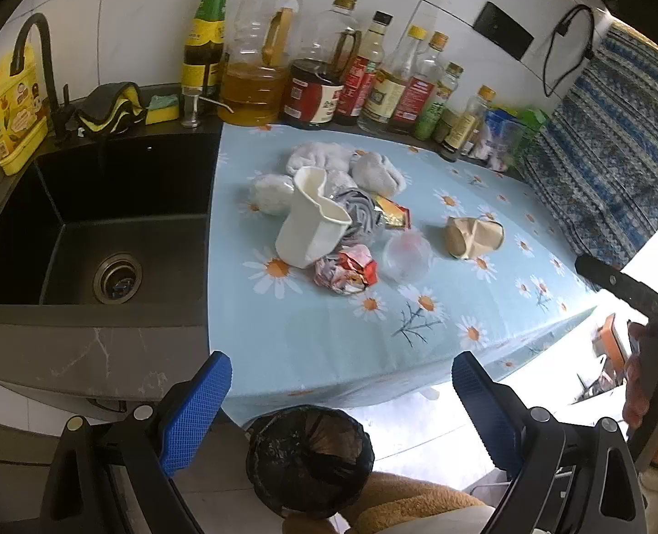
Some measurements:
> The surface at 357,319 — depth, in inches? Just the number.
11.1
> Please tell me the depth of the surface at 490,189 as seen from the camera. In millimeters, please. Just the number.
561
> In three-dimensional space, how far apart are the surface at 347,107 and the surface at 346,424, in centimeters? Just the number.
63.9
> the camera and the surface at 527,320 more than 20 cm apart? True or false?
true
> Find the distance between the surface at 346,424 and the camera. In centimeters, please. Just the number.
52.8
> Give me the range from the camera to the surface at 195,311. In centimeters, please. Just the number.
23.7
